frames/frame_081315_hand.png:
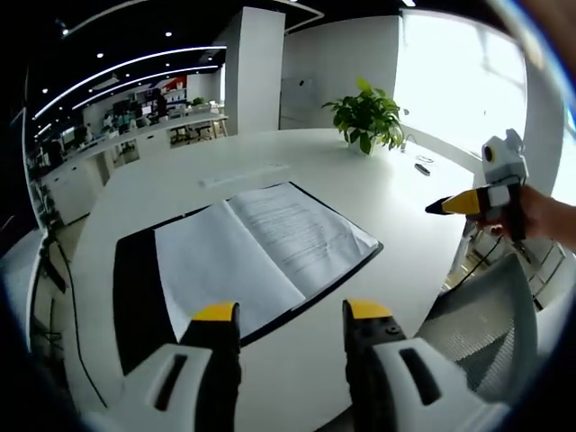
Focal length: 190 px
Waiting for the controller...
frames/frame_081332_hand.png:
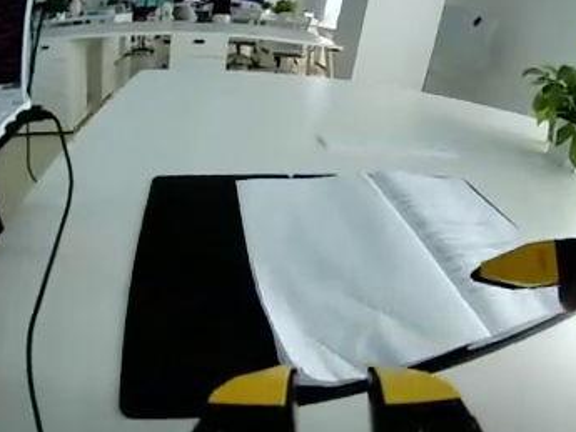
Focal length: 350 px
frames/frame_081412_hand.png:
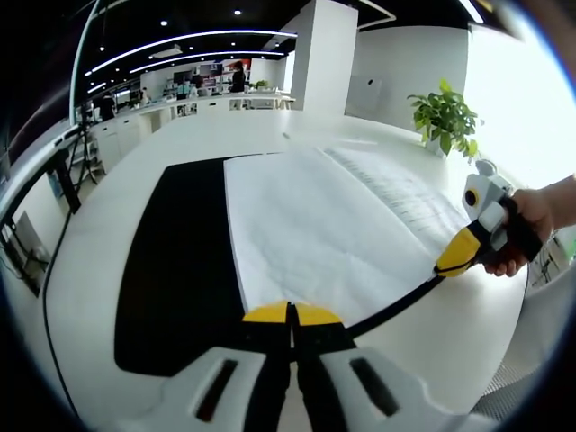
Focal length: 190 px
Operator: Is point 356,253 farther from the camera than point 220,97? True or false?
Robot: False.
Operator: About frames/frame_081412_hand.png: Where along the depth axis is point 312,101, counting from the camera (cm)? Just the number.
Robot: 244.3
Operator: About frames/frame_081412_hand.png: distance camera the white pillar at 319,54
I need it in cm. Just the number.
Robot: 195.5
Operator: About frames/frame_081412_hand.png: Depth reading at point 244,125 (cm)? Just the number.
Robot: 54.2
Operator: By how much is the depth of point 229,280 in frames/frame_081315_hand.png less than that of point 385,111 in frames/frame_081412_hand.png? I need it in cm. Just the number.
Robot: 222.6
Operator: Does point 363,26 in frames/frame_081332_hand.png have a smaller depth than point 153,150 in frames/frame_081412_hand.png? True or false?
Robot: False.
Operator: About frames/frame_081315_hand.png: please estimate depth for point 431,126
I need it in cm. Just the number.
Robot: 158.4
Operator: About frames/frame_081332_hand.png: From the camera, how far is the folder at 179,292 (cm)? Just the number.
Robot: 28.6
